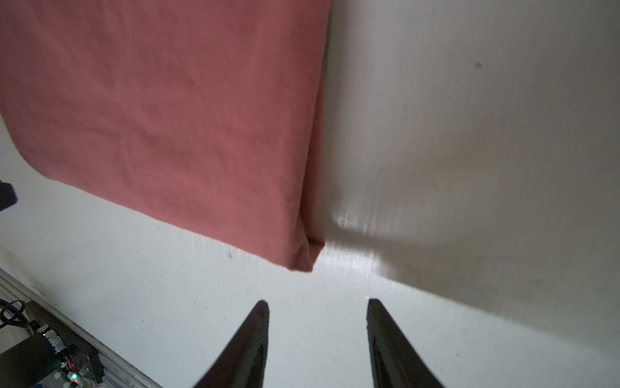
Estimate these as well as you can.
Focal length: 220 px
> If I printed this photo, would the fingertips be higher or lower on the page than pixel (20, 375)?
higher
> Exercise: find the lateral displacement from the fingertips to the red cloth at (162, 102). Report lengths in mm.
79 mm left
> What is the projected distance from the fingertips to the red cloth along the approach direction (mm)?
58 mm
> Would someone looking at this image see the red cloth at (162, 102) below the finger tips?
no
